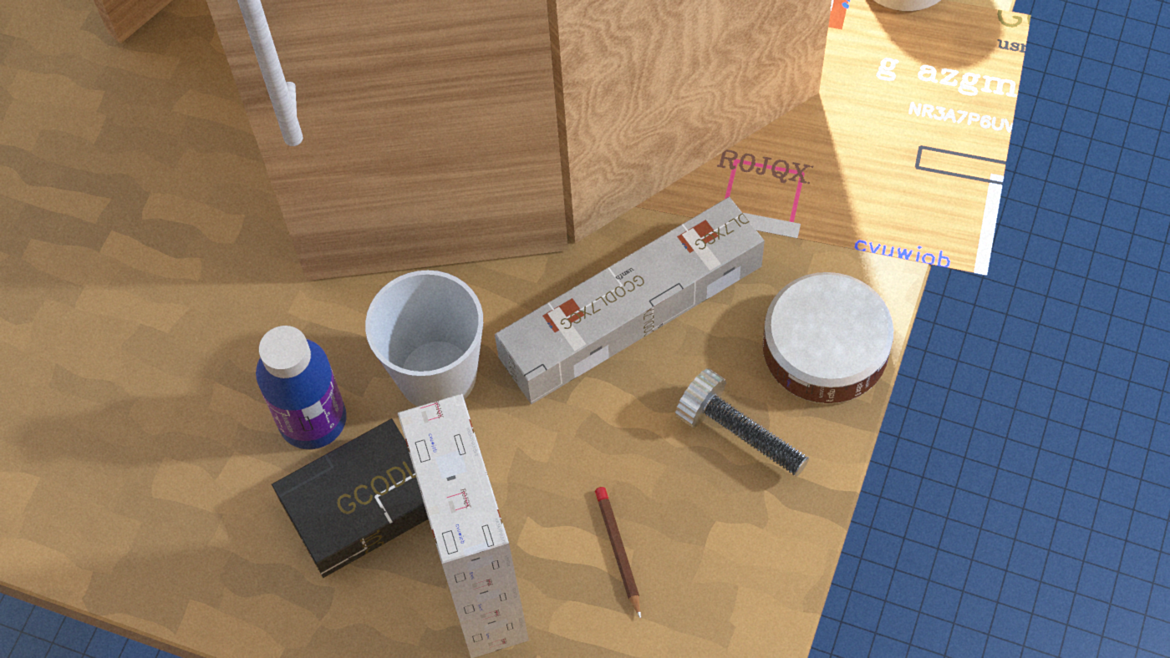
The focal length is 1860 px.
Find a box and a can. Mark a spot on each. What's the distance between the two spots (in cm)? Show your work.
Box: at (629, 300), depth ≈ 123.8 cm
Can: at (827, 337), depth ≈ 122.5 cm
Offset across the image ≈ 13.2 cm
Depth offset = 123.8 − 122.5 = 1.3 cm
Total distance = √(offset across the image² + depth offset²) = √(13.2² + 1.3²) = 13.3 cm
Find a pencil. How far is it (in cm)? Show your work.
Location: (618, 548)
Opposite edges: (599, 487), (640, 617)
Apparent size = √((640 − 599)² + (617 − 487)²) = 136 px
Real size ≈ 9.0 cm
Depth = focal length × real size ÷ apparent size = 1860 × 9.0 ÷ 136 = 123.1 cm
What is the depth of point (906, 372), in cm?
210.4
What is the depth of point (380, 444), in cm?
120.9
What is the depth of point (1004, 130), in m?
1.332
